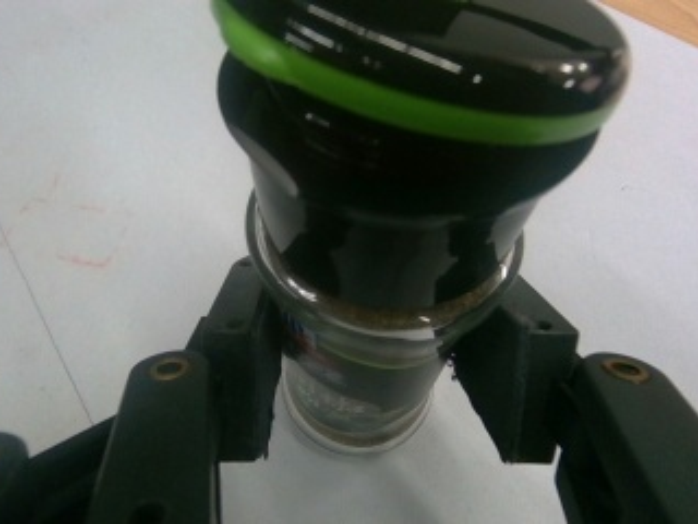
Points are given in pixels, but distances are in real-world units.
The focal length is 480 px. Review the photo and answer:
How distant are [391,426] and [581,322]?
8.6 centimetres

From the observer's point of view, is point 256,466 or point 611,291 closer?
point 256,466

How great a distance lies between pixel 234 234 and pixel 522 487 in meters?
0.117

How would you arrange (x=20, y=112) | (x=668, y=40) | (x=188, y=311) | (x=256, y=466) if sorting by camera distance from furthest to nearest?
(x=668, y=40) > (x=20, y=112) > (x=188, y=311) > (x=256, y=466)

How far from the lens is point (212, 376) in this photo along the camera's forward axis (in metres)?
0.067

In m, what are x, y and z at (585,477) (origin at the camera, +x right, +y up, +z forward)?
(0.032, -0.029, 0.066)

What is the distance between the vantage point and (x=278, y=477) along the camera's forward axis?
0.405 ft

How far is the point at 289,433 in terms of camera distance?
0.424 ft

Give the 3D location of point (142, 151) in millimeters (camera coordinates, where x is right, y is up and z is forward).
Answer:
(-83, 45, 187)

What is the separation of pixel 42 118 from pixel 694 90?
283mm

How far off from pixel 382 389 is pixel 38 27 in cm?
26.7

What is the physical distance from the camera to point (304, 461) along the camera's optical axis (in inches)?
4.96

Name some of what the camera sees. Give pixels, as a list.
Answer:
- bright green ring (419, 103)
- small glass jar (376, 350)

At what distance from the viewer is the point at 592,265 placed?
0.163m

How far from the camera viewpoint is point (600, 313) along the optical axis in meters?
0.153

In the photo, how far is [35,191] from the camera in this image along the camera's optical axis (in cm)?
17.4

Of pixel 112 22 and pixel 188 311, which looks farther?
pixel 112 22

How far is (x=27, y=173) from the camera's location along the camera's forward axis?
0.179 meters
